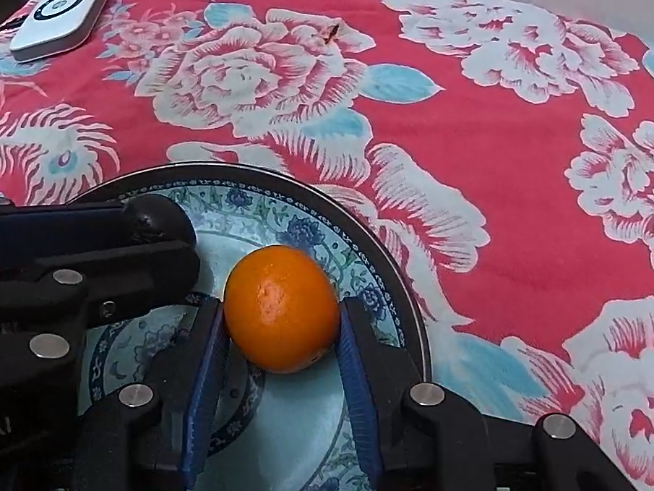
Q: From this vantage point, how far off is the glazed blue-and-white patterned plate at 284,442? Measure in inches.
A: around 4 inches
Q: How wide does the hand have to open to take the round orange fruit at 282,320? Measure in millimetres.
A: around 29 millimetres
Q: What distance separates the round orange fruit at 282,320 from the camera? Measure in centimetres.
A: around 10 centimetres
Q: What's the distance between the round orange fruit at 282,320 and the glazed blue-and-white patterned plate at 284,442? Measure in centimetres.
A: around 4 centimetres
